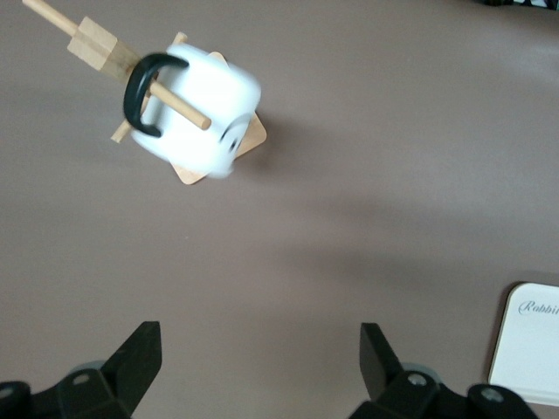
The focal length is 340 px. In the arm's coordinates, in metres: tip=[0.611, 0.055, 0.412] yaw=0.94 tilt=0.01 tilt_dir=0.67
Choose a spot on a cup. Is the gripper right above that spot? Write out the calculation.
Cup: pixel (222, 96)
Where the gripper would land: (273, 227)
Gap right in the image ≈ -0.035 m
Gap up in the image ≈ 0.148 m
Image right, in the arm's axes = (cos(yaw), sin(yaw)) = (cos(0.94), sin(0.94)) = (0.590, 0.808)
Image up, in the arm's axes = (-sin(yaw), cos(yaw)) = (-0.808, 0.590)
Move = gap right × image right + gap up × image up = -0.035 × (0.590, 0.808) + 0.148 × (-0.808, 0.590) = (-0.140, 0.059) m
Goal = tip + move = (0.611, 0.055) + (-0.140, 0.059) = (0.471, 0.114) m
Distance to move = √((-0.140)² + 0.059²) = 0.152 m
Lined up (within 0.02 m)? 0.152 ≥ 0.02, so no
